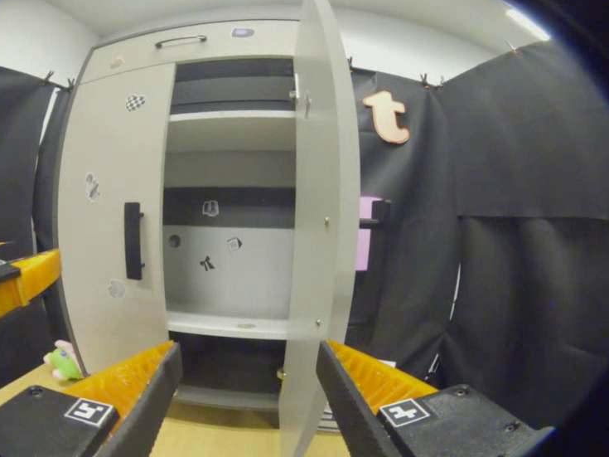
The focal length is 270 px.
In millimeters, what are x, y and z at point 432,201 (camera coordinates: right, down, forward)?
(167, -40, 313)

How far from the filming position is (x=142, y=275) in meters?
0.121

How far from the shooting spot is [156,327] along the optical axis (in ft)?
0.413

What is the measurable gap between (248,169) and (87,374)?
23.4 cm

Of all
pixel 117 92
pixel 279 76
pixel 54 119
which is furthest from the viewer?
pixel 54 119

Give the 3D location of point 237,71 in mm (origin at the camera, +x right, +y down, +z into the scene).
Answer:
(-36, -116, 141)

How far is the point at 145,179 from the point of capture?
0.118m

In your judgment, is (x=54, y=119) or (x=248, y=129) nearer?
(x=248, y=129)

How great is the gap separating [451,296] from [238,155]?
333 mm

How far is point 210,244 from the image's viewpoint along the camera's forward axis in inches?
8.88

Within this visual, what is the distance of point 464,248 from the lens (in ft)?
1.016

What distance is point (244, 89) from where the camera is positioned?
0.564 feet

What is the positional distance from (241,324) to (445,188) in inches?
11.99

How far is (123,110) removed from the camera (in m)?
0.112

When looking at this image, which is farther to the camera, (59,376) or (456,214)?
(456,214)

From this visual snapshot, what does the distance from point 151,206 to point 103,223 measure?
0.104ft

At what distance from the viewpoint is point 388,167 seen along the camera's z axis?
1.015ft

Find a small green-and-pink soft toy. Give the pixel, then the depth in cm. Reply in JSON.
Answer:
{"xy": [63, 362], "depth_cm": 13.3}
